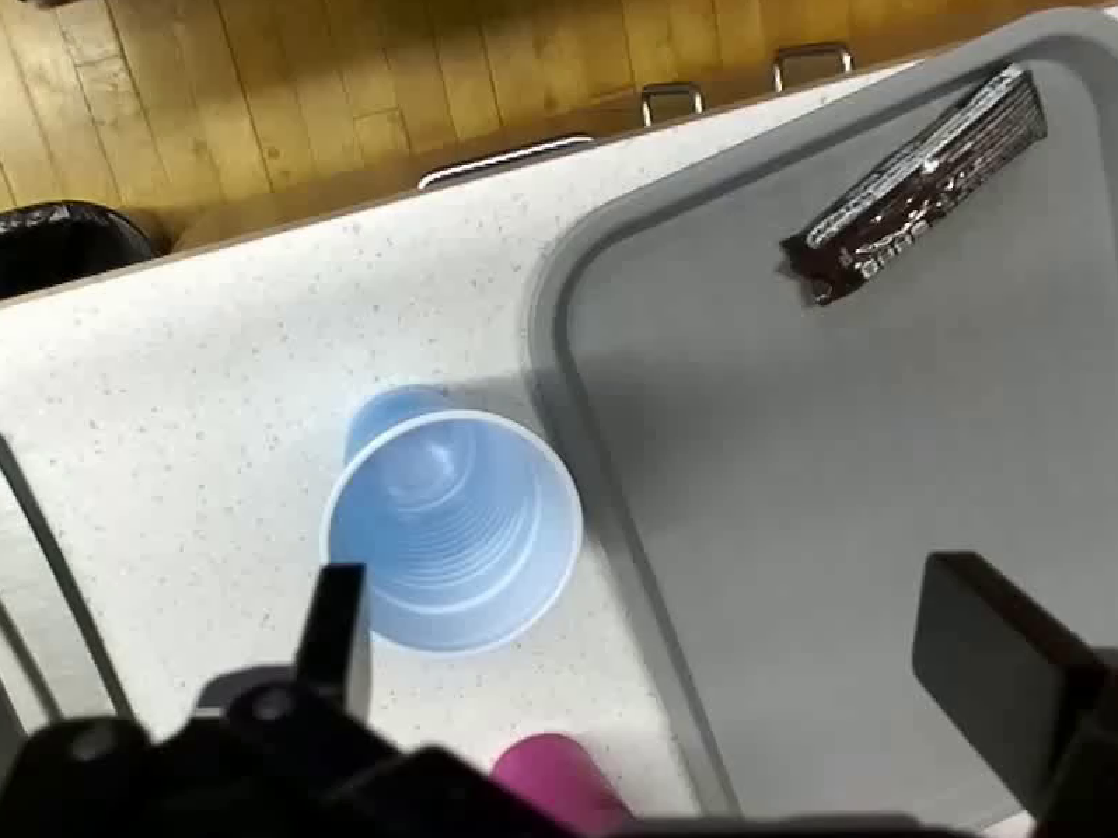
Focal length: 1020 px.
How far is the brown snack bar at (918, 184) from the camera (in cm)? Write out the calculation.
Real size ≈ 12.3 cm
Endpoints: (804, 278), (1036, 89)
Apparent size = √((1036 − 804)² + (278 − 89)²) = 299 px
Depth = focal length × real size / apparent size = 1020 × 12.3 / 299 = 42.0 cm
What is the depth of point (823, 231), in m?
0.448
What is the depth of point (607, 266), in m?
0.452
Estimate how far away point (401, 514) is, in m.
0.472
